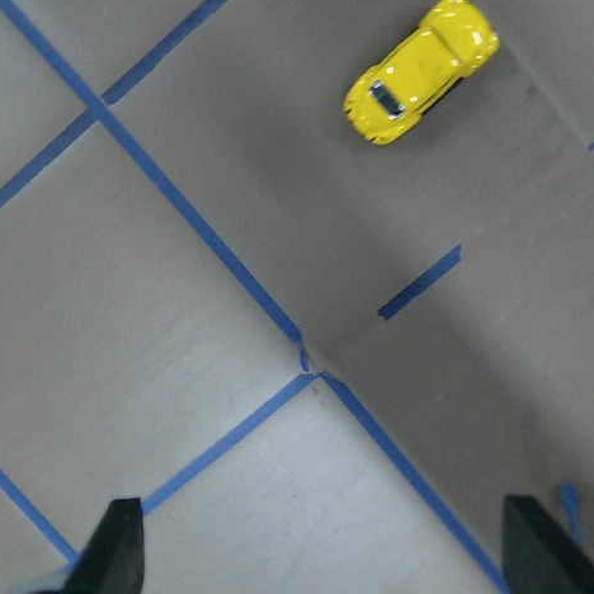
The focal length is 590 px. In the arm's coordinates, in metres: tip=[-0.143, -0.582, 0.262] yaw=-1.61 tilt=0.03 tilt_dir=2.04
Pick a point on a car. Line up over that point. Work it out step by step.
Car: pixel (423, 70)
Spot straight below the gripper: (307, 326)
Offset right in the picture ≈ 0.074 m
Offset up in the picture ≈ 0.172 m
Picture right, in the arm's axes = (cos(yaw), sin(yaw)) = (cos(-1.61), sin(-1.61)) = (-0.039, -0.999)
Picture up, in the arm's axes = (-sin(yaw), cos(yaw)) = (0.999, -0.039)
Move = offset right * picture right + offset up * picture up = 0.074 * (-0.039, -0.999) + 0.172 * (0.999, -0.039) = (0.169, -0.081) m
Goal = tip + move = (-0.143, -0.582) + (0.169, -0.081) = (0.026, -0.663) m
Distance to move = sqrt(0.169^2 + (-0.081)^2) = 0.187 m
Lined up before moving (within 0.02 m)? 0.187 >= 0.02, so no
